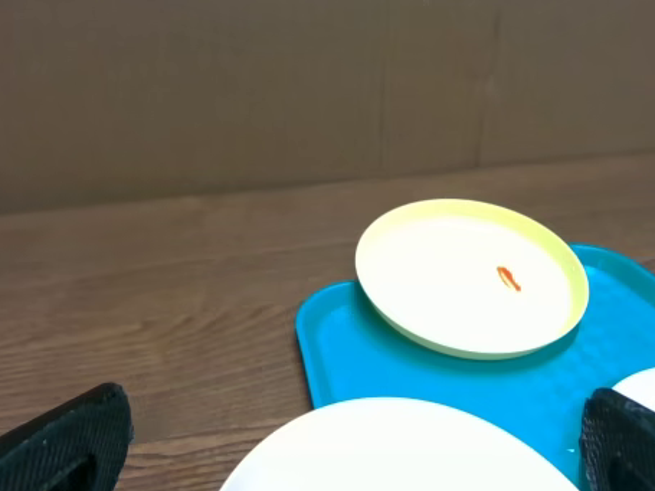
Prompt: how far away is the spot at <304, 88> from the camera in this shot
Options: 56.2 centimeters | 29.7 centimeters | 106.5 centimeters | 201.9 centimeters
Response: 56.2 centimeters

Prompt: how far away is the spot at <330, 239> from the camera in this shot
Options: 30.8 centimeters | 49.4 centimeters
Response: 49.4 centimeters

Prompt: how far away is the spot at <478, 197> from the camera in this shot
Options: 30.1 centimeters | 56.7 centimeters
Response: 56.7 centimeters

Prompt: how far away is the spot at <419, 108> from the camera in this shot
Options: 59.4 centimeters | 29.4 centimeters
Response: 59.4 centimeters

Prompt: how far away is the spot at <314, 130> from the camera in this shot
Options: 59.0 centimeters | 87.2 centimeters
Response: 59.0 centimeters

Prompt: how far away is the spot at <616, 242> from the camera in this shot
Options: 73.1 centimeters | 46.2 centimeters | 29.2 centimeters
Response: 46.2 centimeters

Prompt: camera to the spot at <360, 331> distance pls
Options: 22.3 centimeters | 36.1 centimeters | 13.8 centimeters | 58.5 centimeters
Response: 36.1 centimeters

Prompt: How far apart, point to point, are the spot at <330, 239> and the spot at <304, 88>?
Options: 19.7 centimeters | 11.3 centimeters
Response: 19.7 centimeters

